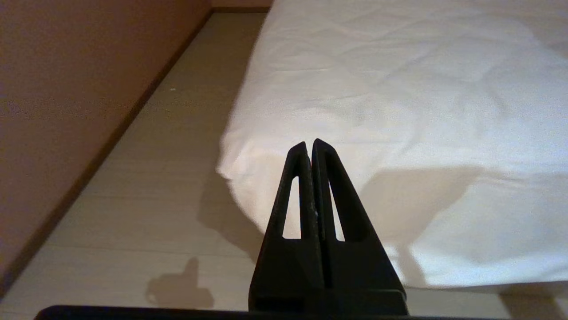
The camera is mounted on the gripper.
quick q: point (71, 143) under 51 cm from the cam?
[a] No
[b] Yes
a
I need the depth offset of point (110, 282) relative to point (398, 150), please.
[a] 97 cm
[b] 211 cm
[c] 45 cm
c
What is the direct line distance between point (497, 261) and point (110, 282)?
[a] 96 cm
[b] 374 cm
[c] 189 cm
a
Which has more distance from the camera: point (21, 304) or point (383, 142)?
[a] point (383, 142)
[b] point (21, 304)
b
